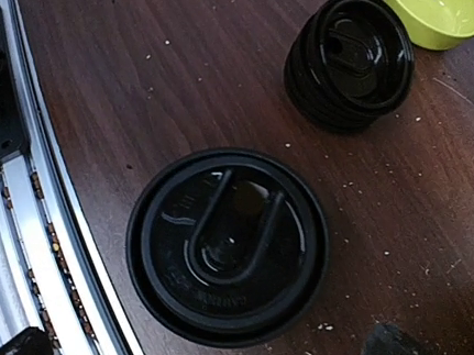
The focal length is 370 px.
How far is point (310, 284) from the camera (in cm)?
14.3
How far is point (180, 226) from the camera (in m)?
0.15
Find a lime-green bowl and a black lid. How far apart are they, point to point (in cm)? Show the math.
Lime-green bowl: at (438, 7), depth ≈ 32.2 cm
Black lid: at (228, 235), depth ≈ 14.7 cm
Difference in the image plane ≈ 30.5 cm
Depth difference = 32.2 - 14.7 = 17.5 cm
Straight-line distance = √(difference in the image plane² + depth difference²) = √(30.5² + 17.5²) = 35.2 cm
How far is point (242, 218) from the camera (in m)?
0.15
